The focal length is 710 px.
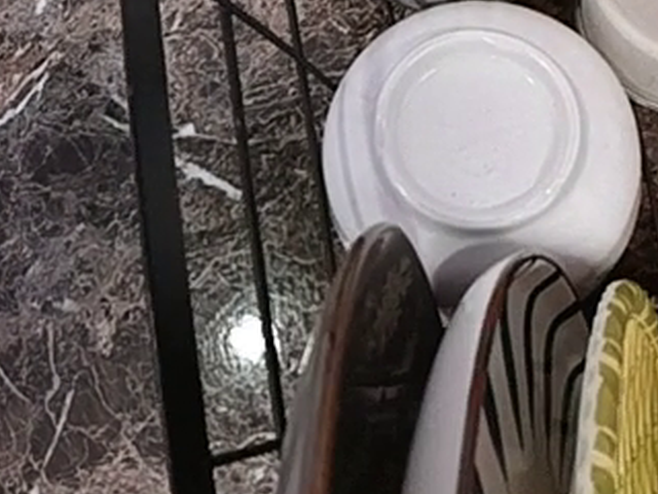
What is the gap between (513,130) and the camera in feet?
0.621

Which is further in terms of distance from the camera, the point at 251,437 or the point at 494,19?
the point at 251,437

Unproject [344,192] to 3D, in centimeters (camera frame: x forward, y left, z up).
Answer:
(20.4, -0.4, 1.6)

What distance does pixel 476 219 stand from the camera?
0.189m

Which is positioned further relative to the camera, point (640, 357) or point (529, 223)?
point (529, 223)

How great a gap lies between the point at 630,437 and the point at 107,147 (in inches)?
10.42

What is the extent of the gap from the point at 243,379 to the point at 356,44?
0.147m

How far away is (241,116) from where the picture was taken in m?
0.300

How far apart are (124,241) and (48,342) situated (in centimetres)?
6.4

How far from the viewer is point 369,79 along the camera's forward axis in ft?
0.670

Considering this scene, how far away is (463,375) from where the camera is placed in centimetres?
10.7

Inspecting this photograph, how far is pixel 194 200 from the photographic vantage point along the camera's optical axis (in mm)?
302

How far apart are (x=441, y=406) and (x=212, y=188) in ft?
0.699

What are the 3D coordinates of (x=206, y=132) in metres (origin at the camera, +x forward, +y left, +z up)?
(0.305, 0.053, 0.050)

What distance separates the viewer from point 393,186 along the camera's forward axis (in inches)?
7.67

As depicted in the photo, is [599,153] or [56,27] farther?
[56,27]

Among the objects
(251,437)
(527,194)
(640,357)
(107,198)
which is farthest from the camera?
(107,198)

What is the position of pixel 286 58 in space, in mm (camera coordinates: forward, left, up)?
(298, 17, 81)

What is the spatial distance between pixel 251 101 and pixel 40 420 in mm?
182

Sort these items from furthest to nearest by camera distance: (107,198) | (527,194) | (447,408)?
(107,198) > (527,194) > (447,408)

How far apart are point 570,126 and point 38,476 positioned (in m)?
0.283

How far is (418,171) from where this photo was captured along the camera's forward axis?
194 millimetres

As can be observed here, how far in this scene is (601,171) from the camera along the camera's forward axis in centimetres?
18.9
